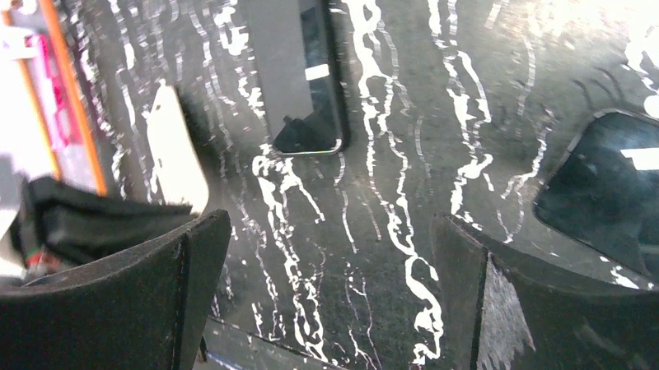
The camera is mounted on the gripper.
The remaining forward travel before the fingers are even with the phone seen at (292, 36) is 0.168m.
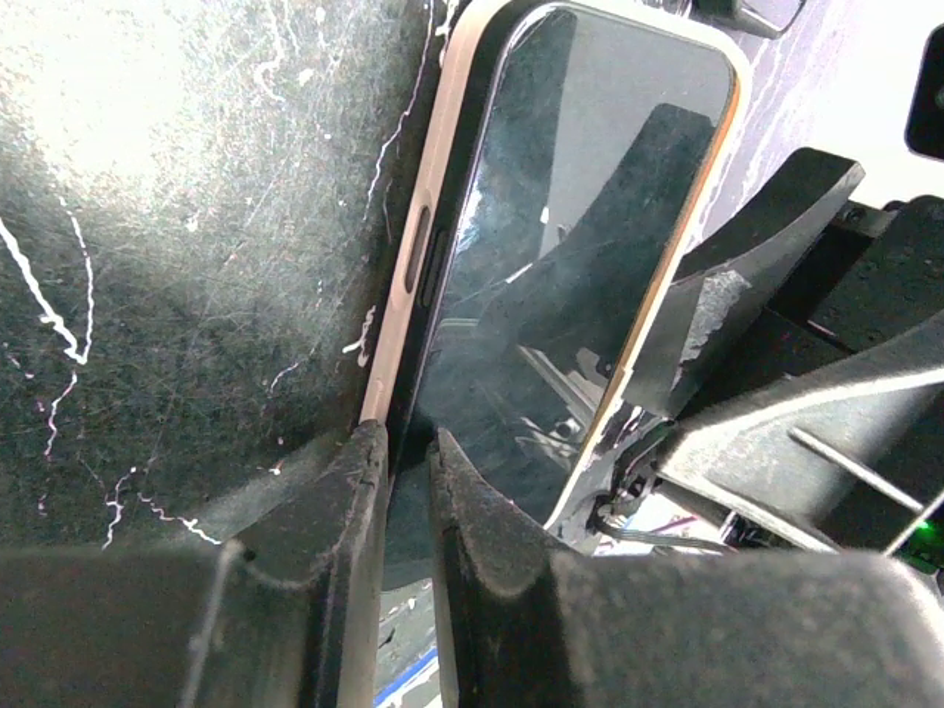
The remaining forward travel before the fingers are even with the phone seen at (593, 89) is 0.041m.
